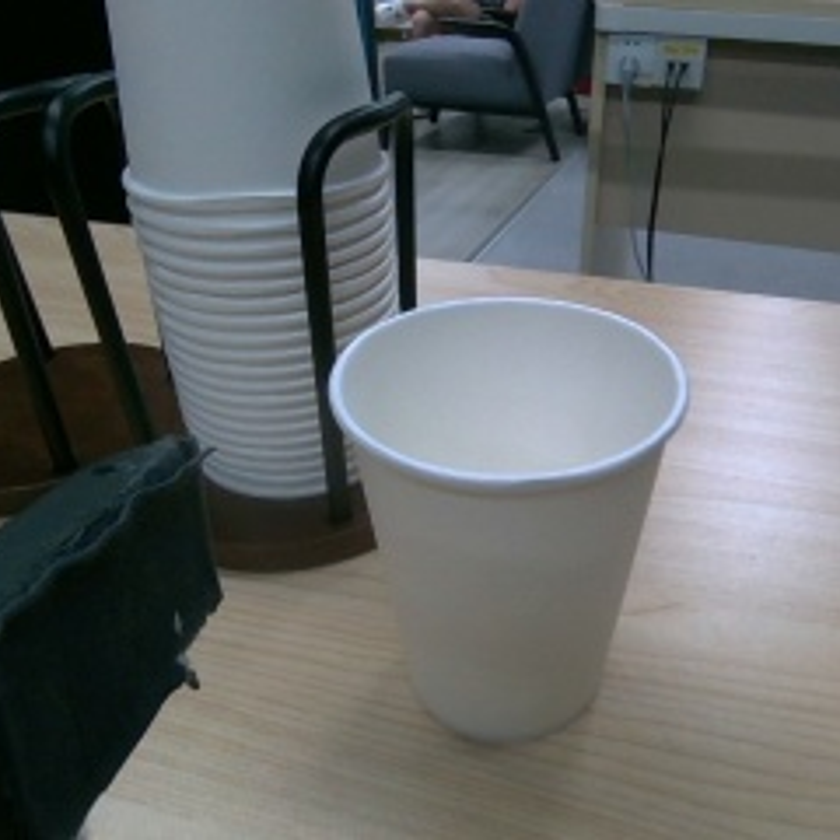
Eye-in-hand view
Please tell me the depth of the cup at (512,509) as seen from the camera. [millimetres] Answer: 135 mm
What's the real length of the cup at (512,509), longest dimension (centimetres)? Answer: 10.1 cm
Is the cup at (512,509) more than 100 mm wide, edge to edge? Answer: no
